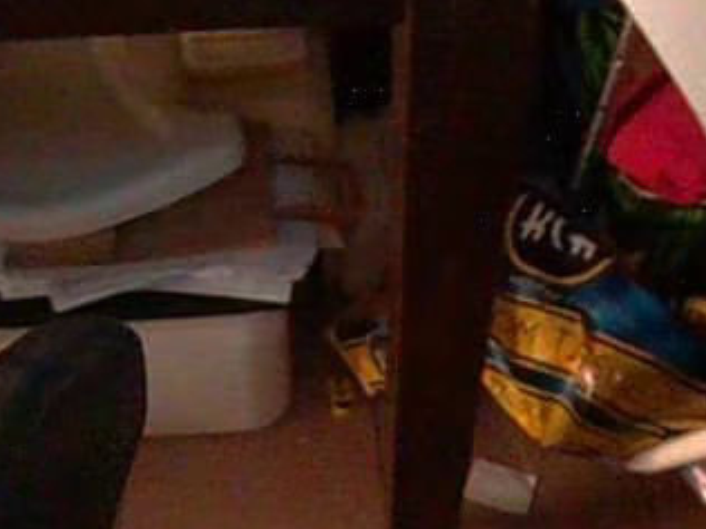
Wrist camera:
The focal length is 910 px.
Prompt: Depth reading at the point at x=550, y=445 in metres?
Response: 0.93

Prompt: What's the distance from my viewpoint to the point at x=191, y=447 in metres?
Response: 0.93

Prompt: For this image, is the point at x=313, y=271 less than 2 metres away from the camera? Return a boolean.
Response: true

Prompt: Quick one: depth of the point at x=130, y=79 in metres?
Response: 0.94

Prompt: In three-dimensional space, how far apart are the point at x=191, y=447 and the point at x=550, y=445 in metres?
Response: 0.37

